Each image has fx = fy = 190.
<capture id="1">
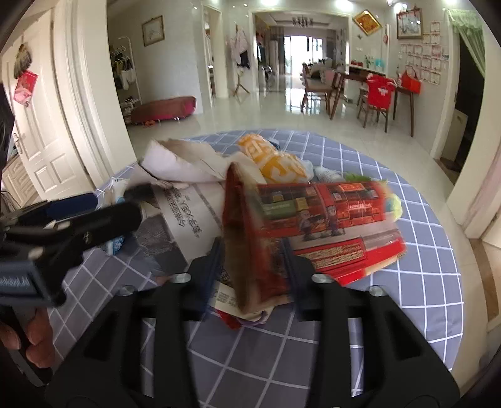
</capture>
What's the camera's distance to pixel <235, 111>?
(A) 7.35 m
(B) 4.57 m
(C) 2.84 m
C

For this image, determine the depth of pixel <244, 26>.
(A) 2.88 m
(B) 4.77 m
A

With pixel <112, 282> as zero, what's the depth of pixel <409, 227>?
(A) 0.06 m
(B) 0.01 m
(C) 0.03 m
C

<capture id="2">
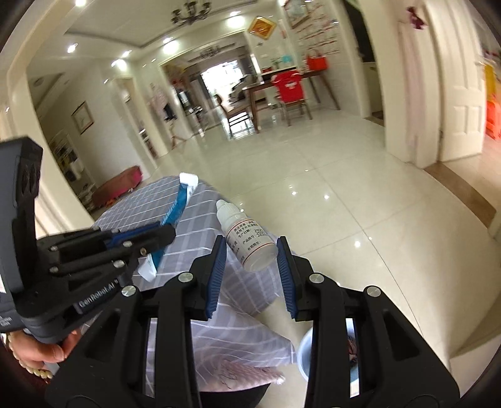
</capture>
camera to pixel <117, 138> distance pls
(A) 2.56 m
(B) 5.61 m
A

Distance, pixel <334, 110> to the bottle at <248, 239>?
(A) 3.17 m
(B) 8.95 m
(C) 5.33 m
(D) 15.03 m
A

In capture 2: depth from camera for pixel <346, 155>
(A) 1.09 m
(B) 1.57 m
B

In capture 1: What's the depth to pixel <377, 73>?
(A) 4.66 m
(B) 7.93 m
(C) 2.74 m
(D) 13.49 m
C

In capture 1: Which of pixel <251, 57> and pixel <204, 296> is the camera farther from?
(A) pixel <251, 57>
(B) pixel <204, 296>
A

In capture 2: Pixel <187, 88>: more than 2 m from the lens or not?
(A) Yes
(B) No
A

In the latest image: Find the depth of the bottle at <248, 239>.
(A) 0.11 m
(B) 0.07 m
A

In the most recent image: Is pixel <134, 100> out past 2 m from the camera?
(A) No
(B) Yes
B

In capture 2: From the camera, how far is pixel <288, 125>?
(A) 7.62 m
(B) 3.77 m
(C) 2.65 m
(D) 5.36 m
C

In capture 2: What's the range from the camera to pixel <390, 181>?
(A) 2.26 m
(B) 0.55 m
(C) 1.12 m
C

